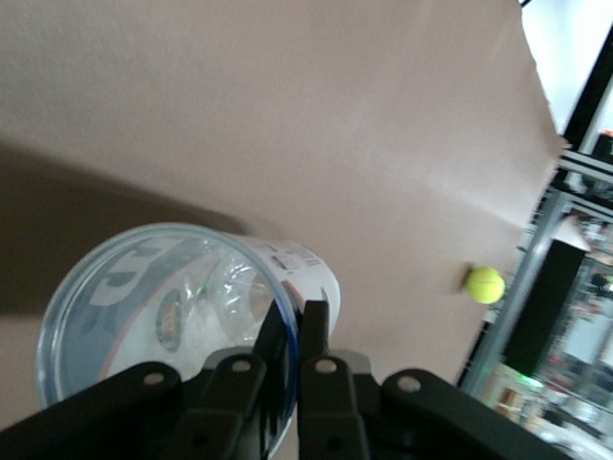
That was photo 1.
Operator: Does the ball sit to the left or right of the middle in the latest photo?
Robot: Right.
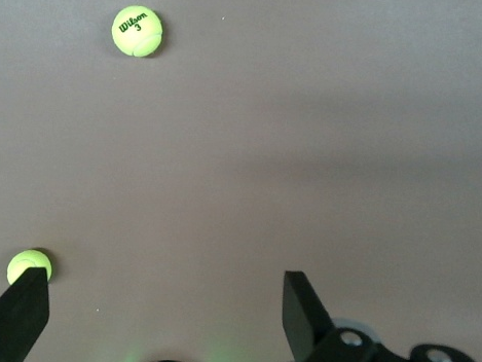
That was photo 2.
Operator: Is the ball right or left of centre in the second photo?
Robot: Left.
